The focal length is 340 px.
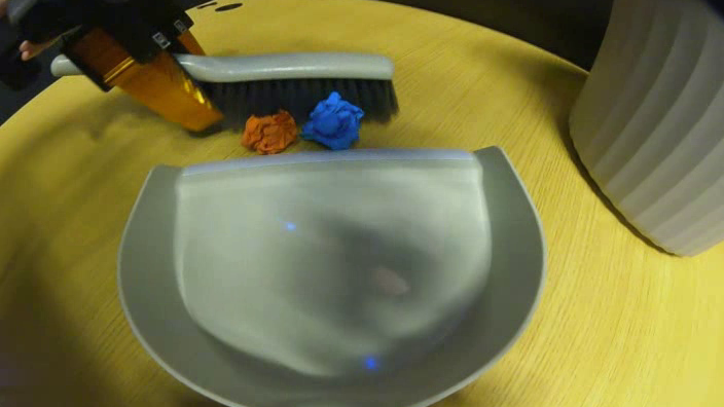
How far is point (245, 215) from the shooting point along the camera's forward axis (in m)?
0.163

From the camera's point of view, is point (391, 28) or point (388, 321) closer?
point (388, 321)

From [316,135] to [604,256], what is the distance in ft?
0.659

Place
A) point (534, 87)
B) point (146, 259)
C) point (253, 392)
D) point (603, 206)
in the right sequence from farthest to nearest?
1. point (534, 87)
2. point (603, 206)
3. point (146, 259)
4. point (253, 392)

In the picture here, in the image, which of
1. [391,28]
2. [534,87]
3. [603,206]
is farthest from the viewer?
[391,28]

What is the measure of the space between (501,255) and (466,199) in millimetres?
38

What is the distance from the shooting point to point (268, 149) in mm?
202

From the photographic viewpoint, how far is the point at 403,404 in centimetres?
9.7

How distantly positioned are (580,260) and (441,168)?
10.4cm

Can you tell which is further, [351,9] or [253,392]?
[351,9]

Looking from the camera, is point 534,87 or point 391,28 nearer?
point 534,87

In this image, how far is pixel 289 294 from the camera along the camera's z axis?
0.144 meters

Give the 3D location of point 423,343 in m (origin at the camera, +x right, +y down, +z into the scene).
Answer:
(0.029, 0.070, 0.132)

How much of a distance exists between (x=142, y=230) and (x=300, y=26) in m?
0.347

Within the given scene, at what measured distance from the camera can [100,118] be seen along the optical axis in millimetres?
256

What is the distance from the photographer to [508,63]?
30.9 cm

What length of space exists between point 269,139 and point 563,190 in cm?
19.7

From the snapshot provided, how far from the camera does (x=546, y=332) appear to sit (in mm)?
135

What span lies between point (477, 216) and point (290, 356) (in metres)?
0.119

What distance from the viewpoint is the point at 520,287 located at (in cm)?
12.0

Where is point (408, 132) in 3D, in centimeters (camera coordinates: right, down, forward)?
(3.3, -5.6, 22.1)

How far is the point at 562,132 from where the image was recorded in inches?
9.29

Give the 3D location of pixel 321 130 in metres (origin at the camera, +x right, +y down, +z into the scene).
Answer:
(-0.024, -0.052, 0.196)
